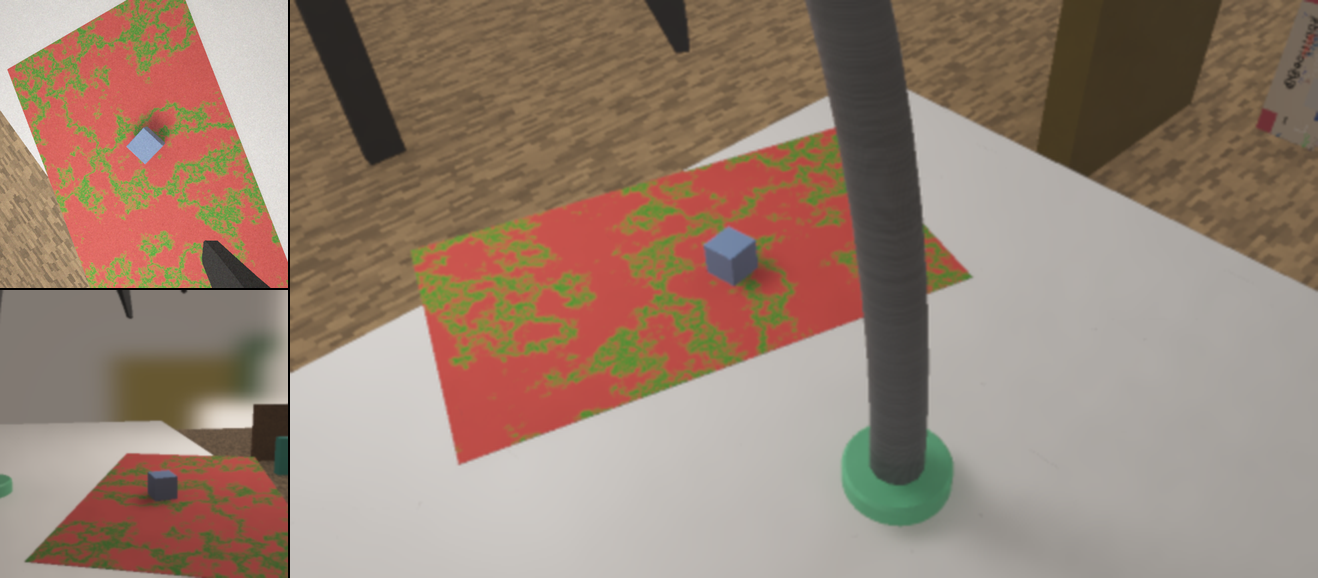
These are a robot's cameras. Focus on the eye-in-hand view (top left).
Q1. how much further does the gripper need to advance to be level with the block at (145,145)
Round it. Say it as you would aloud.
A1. Twenty-five centimetres.

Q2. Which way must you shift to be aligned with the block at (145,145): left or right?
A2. Right.

